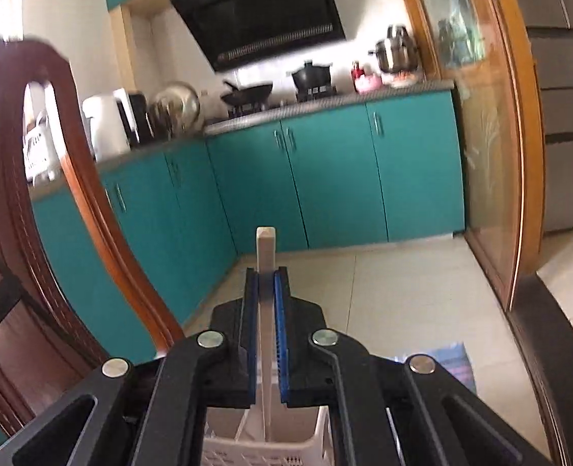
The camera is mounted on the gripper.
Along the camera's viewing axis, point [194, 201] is 149.2cm out.
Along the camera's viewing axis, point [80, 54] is 130.9cm out.
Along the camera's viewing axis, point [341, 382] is 6.7cm out.
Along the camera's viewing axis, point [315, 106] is 143.5cm out.
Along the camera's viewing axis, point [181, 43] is 191.5cm out.
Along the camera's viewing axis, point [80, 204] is 34.6cm out.
